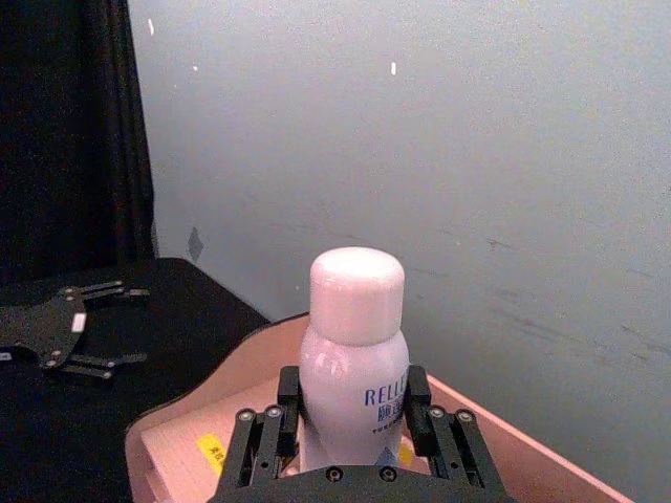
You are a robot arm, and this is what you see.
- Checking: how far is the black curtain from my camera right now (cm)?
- 86.9 cm.
